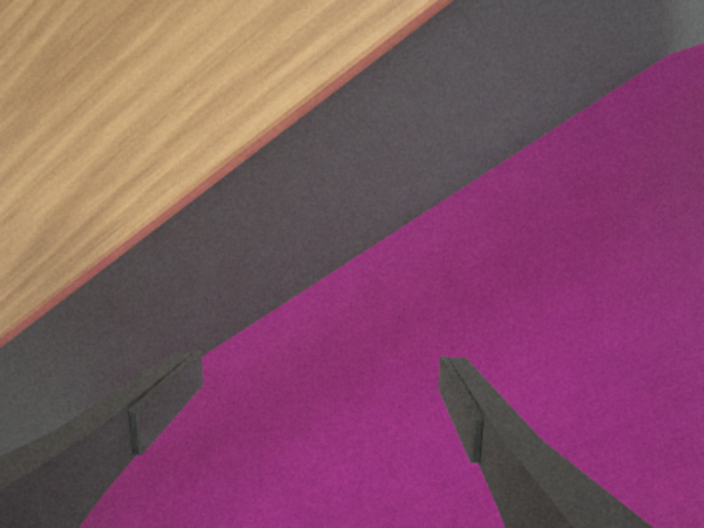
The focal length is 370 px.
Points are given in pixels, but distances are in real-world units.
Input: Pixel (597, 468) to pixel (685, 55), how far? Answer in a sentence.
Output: distance from pixel (597, 468) to pixel (685, 55) is roughly 959 millimeters
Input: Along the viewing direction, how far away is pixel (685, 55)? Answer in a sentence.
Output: The distance from the camera to pixel (685, 55) is 766 millimeters.
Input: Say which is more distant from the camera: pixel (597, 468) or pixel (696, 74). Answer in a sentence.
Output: Of the pair pixel (597, 468) and pixel (696, 74), the one farther out is pixel (696, 74).
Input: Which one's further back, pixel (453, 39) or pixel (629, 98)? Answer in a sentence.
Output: Of pixel (453, 39) and pixel (629, 98), the camera is farther from pixel (453, 39).
